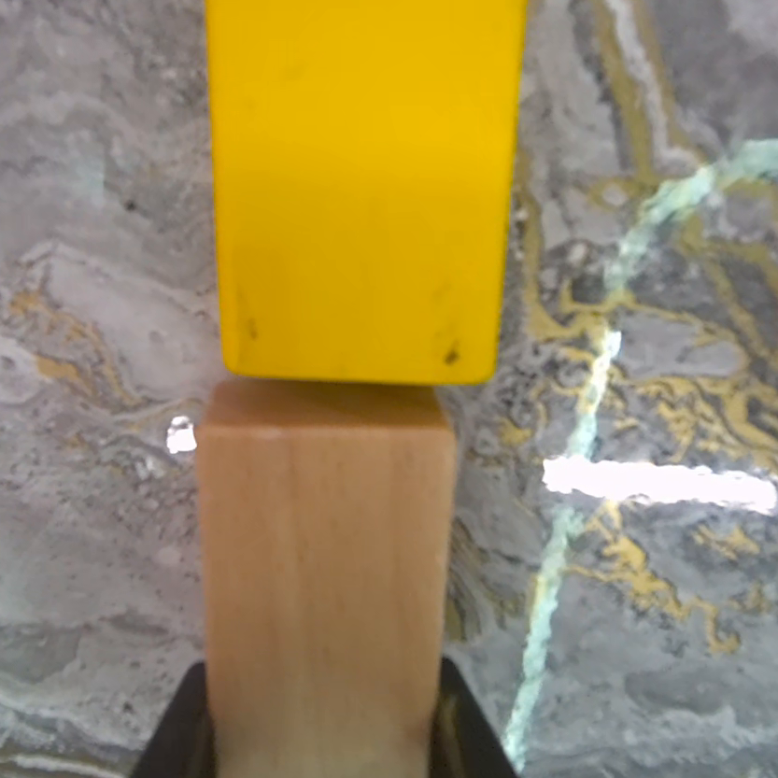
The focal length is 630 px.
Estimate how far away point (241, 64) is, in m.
0.060
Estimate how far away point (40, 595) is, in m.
0.097
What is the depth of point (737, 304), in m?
0.077
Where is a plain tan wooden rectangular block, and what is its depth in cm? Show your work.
Pixel: (326, 465)
Edge pixels: (206, 642), (440, 642)
Size in the image = 440 - 206 = 234 px
Physical size ≈ 2.8 cm
Depth = focal length * physical size / size in the image = 630 * 2.8 / 234 = 7.5 cm
